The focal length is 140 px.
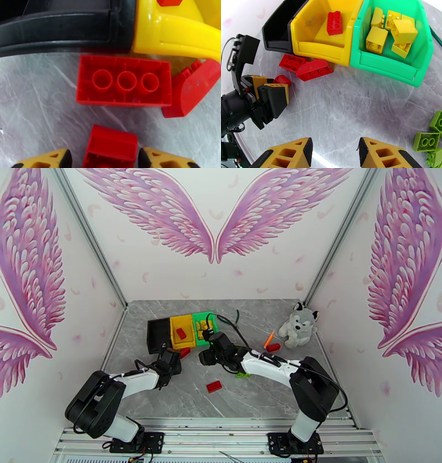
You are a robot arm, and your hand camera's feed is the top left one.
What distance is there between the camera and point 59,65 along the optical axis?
0.372ft

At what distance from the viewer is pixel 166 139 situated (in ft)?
0.349

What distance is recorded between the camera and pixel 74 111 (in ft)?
0.348

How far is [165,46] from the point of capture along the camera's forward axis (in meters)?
0.086

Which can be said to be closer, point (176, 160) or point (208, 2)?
point (176, 160)

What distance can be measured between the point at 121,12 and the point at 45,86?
0.081 meters

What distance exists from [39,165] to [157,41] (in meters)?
0.106

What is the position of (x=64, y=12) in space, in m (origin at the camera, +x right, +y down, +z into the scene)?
(-0.028, -0.044, 0.075)

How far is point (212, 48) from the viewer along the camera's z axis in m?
0.090

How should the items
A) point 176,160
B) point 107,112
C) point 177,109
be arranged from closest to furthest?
point 176,160 → point 177,109 → point 107,112

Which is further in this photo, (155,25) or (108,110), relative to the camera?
(108,110)

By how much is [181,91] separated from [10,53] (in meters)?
0.124

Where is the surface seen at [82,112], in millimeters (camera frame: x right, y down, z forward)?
(-21, 22, 106)

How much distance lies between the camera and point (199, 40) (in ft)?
0.284

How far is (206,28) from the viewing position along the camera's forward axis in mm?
82

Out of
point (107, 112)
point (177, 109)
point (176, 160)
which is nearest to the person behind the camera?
point (176, 160)

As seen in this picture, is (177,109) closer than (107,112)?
Yes

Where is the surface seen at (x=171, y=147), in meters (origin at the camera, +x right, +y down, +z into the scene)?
(0.053, 0.055, 0.105)

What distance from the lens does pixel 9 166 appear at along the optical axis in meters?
0.088

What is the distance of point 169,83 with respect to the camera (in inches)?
3.62

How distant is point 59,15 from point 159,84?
3.14 inches

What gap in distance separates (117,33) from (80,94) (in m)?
0.043

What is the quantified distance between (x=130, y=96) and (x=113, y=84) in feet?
0.045
